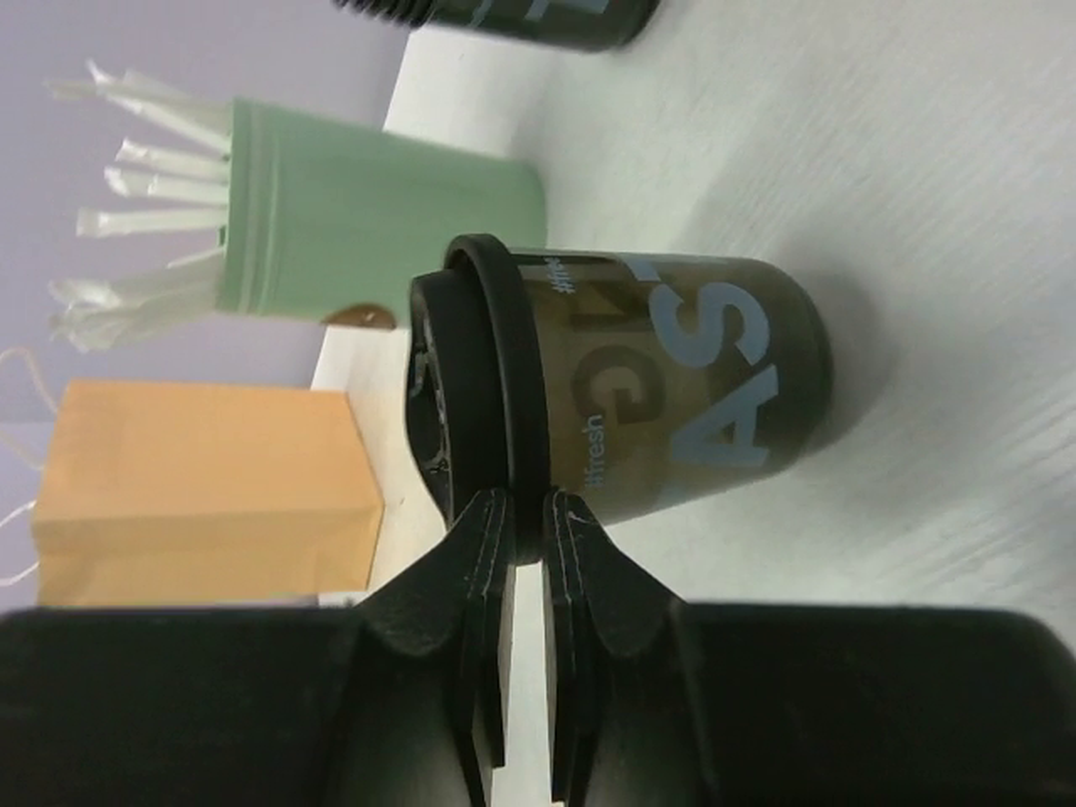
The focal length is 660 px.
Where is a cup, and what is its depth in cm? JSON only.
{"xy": [641, 385], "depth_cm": 15.2}
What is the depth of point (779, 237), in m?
0.214
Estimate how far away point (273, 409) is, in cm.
69.8
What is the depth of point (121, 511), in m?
0.521
